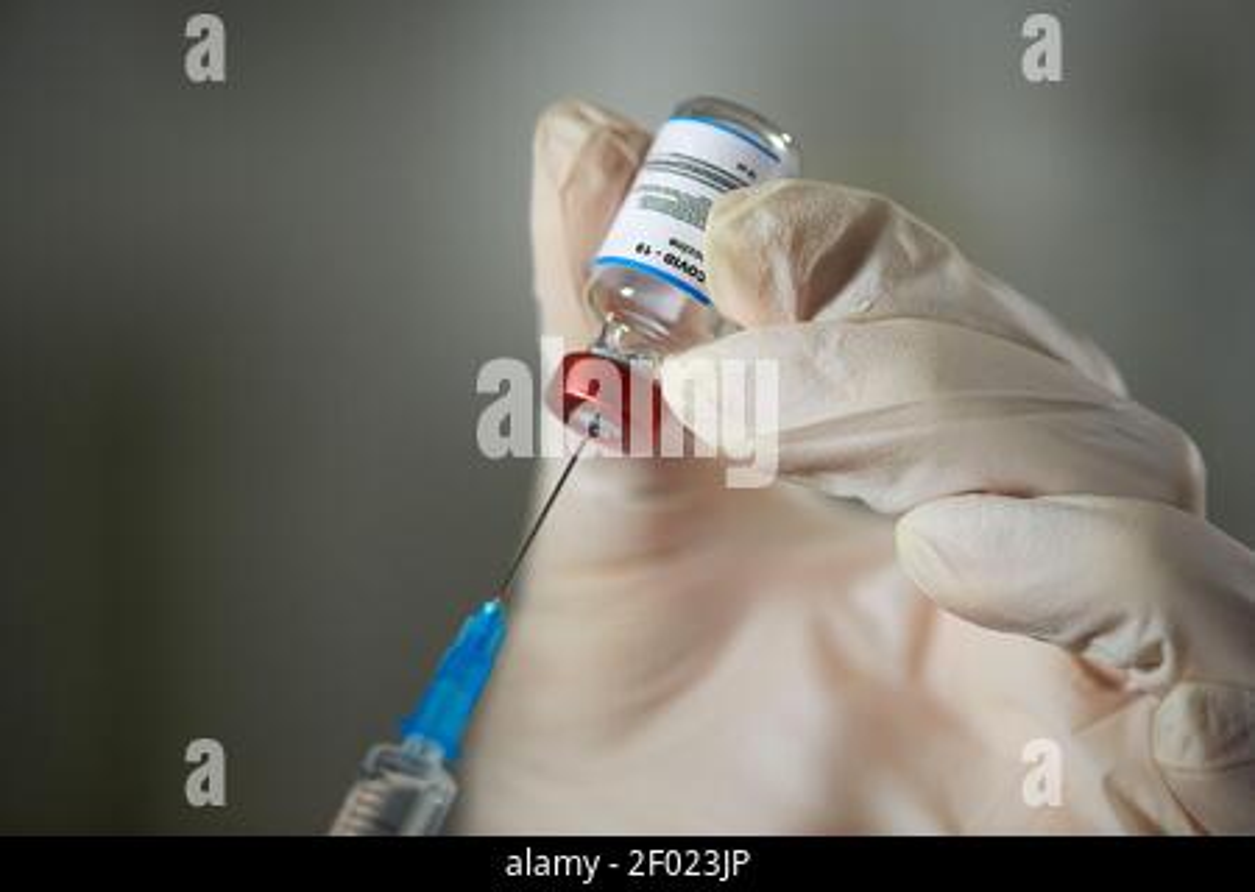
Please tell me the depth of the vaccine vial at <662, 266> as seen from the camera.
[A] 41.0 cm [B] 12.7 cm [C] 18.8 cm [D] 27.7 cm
[C] 18.8 cm
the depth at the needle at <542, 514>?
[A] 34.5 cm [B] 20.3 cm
[B] 20.3 cm
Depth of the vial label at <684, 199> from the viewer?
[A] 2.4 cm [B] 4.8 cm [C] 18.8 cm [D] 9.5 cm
[C] 18.8 cm
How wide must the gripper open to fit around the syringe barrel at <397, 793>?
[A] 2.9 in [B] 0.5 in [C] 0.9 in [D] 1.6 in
[B] 0.5 in
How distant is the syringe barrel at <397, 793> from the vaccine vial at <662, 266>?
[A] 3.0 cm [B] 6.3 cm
[B] 6.3 cm
